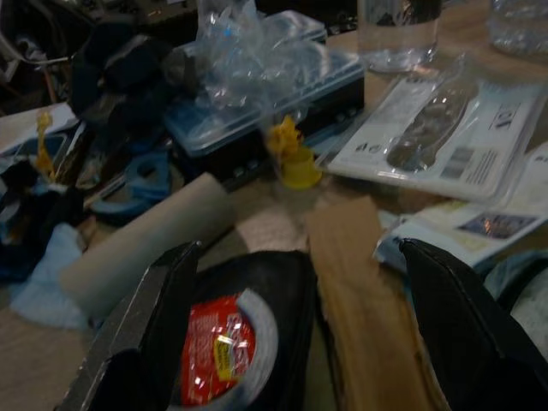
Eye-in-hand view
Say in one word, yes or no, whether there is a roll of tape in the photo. Yes
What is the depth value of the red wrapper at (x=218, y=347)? 0.158m
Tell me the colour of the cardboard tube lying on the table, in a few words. Greyish brown
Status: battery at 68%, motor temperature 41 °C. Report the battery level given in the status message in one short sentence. The battery is at 68%.
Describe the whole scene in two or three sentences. A dimly lit, cluttered table is covered with assorted items, including a cardboard tube, a strip of brown cardboard, a roll of tape and some plastic packaging. Behind them are a dark case with a clear bluish lid, a small yellow object and clear containers. Two dark gripper fingers reach in from the bottom of the view.
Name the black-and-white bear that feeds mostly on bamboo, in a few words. The giant panda
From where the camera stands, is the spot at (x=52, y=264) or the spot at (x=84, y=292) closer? the spot at (x=84, y=292)
